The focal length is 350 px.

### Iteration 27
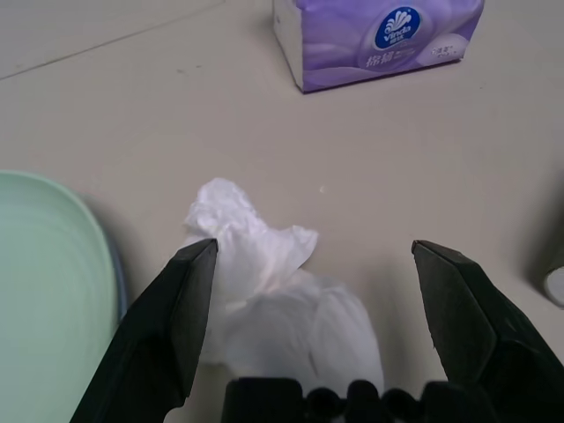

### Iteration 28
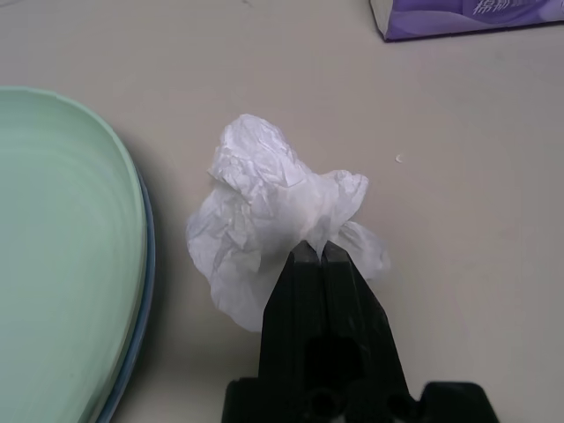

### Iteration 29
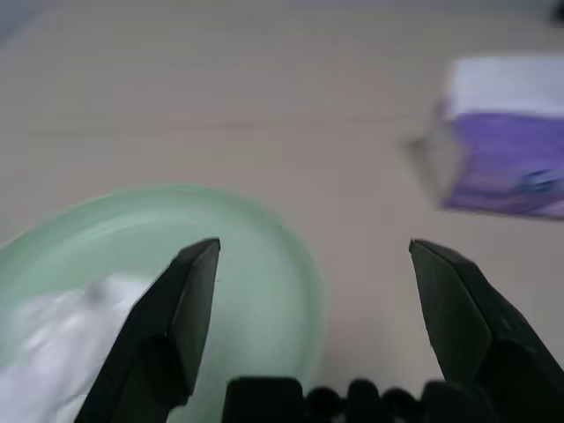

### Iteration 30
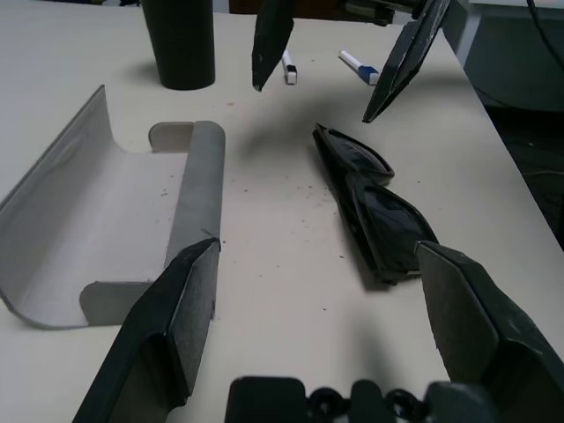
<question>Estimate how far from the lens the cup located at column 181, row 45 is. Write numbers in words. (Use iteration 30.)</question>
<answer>three hundred thirty-seven millimetres</answer>
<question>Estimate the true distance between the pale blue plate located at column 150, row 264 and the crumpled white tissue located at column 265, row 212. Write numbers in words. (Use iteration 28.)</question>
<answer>forty-four millimetres</answer>
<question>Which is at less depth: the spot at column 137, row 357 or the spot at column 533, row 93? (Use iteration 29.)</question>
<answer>the spot at column 137, row 357</answer>
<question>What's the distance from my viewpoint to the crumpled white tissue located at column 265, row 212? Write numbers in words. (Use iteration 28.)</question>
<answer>one hundred eighteen millimetres</answer>
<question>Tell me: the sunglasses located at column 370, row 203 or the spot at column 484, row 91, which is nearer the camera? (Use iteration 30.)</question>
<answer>the sunglasses located at column 370, row 203</answer>
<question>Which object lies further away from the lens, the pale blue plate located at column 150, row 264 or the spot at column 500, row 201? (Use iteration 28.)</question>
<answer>the spot at column 500, row 201</answer>
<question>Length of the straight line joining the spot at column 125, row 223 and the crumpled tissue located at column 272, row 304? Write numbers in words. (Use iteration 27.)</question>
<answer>one hundred two millimetres</answer>
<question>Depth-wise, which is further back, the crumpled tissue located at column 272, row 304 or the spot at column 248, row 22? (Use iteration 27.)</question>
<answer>the spot at column 248, row 22</answer>
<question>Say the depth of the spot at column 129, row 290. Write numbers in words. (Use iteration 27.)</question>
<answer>one hundred sixty-seven millimetres</answer>
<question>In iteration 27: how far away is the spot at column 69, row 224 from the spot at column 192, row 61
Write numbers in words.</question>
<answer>one hundred seventy millimetres</answer>
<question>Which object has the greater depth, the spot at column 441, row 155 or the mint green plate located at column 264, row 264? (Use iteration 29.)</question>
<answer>the spot at column 441, row 155</answer>
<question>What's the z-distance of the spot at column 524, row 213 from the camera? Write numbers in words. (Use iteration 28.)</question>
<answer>one hundred forty-two millimetres</answer>
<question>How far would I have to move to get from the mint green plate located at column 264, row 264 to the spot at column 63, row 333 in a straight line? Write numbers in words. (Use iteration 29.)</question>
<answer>one hundred twenty-six millimetres</answer>
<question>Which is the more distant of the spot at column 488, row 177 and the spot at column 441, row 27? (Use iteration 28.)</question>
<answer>the spot at column 441, row 27</answer>
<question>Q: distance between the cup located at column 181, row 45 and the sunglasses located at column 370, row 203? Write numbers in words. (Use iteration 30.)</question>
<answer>two hundred sixty millimetres</answer>
